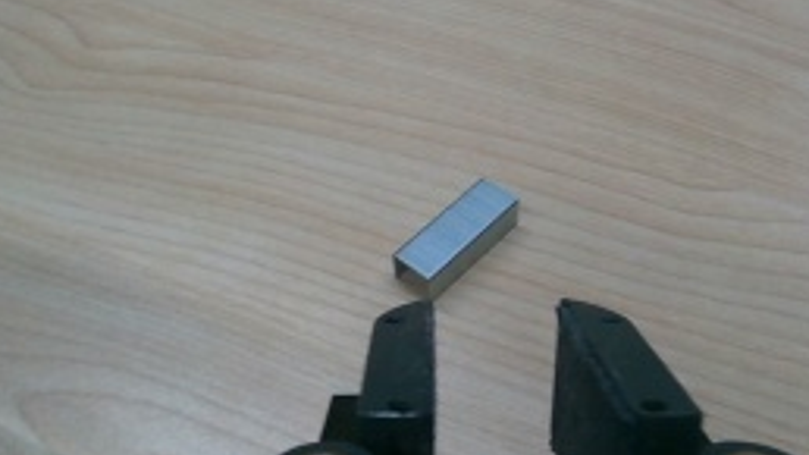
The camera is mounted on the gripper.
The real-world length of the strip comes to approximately 3.6 cm.
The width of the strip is 1.5 cm.
